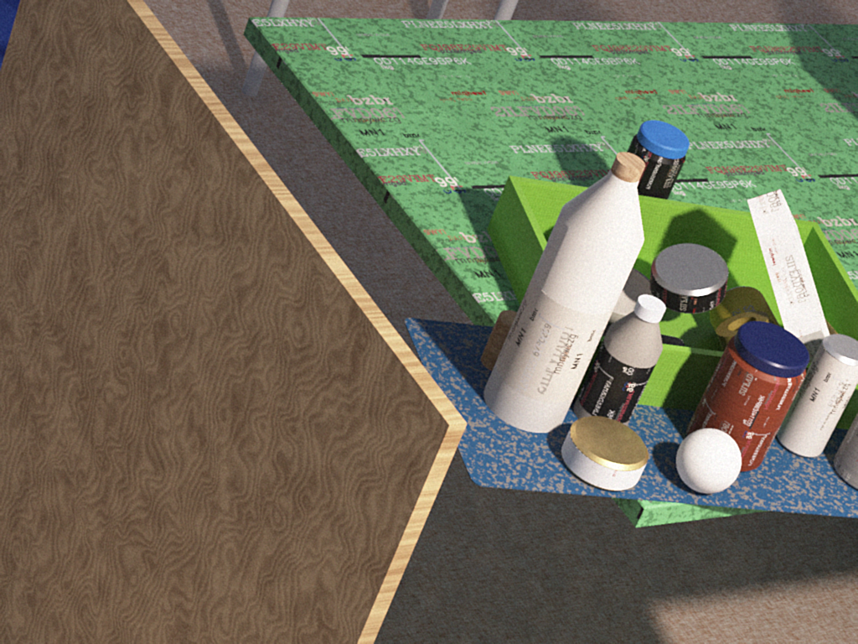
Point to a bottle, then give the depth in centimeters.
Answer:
(623, 364), 283.5 centimeters

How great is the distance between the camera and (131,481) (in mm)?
3037

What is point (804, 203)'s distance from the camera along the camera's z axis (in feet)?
11.331

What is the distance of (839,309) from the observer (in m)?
3.167

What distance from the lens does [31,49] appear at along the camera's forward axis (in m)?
3.177

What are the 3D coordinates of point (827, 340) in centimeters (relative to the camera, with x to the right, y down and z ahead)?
(42.0, 2.0, 291.8)

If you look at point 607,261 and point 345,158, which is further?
point 345,158

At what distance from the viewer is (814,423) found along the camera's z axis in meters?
2.943

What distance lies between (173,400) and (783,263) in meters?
0.674

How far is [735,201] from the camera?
3.396 meters

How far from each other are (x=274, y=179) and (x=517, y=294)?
37.6 cm

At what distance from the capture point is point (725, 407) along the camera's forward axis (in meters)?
2.865

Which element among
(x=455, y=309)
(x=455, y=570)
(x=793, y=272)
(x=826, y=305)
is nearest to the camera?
(x=793, y=272)

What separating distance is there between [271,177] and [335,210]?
178.1cm

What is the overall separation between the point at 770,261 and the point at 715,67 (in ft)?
2.419

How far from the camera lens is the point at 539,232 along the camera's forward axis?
302.2 cm

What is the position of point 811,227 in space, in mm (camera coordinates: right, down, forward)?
(449, -111, 3245)

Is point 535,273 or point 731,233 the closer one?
point 535,273
